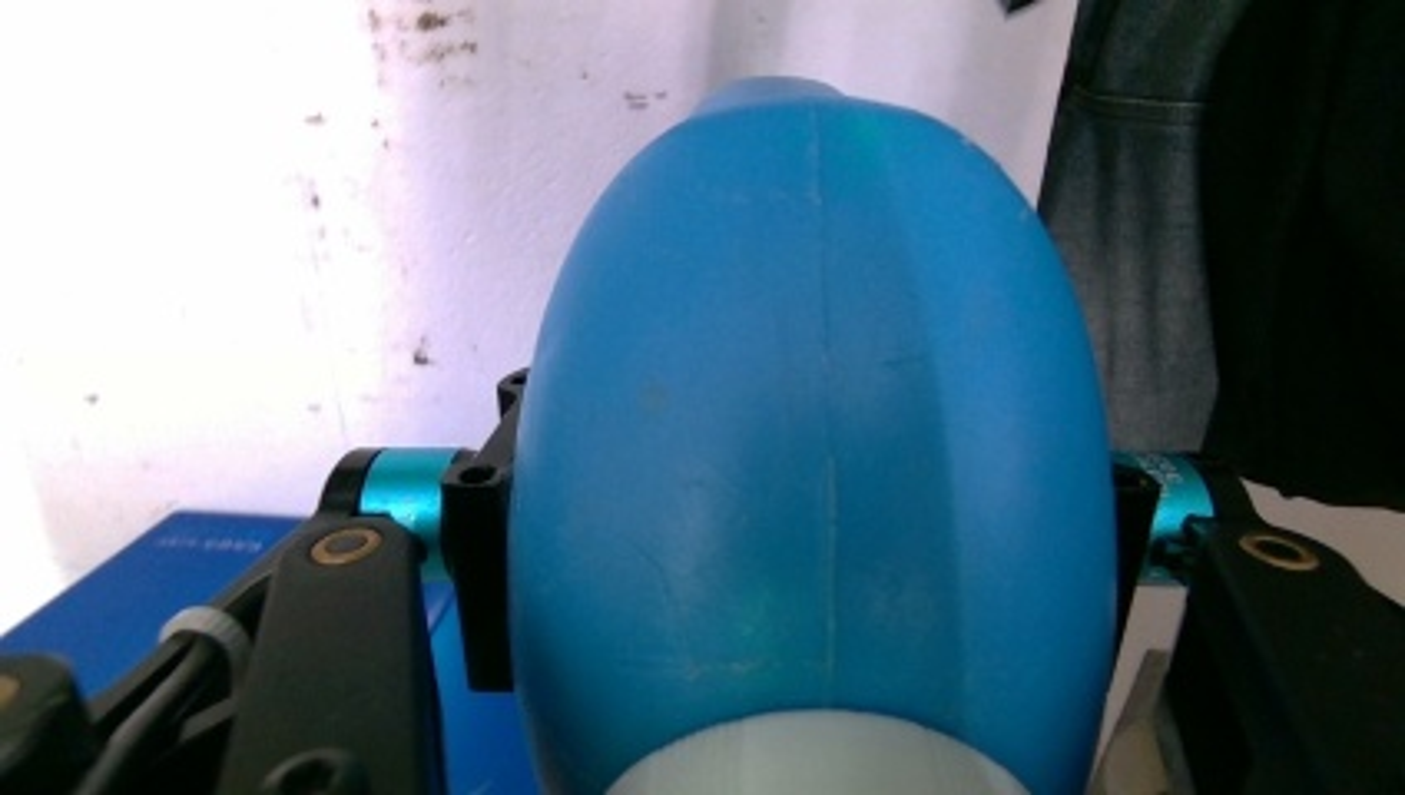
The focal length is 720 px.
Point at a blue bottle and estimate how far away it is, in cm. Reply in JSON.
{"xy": [813, 491], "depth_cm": 6.6}
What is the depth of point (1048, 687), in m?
0.065
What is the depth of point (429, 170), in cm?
28.7
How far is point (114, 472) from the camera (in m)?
0.338
